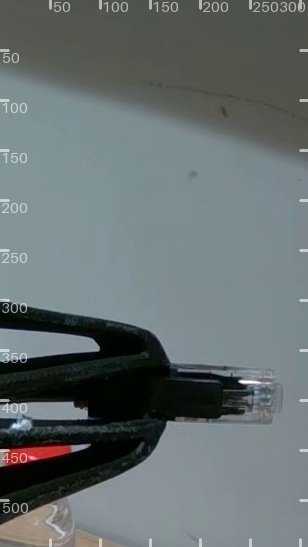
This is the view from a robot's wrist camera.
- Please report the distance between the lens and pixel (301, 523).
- ~491 mm
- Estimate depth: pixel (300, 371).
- ~466 mm
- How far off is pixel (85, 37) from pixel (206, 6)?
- ~87 mm
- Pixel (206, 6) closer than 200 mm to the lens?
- no
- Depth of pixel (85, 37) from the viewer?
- ~443 mm
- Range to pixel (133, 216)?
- ~461 mm
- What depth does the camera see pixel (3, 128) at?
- ~461 mm
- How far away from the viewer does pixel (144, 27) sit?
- ~436 mm
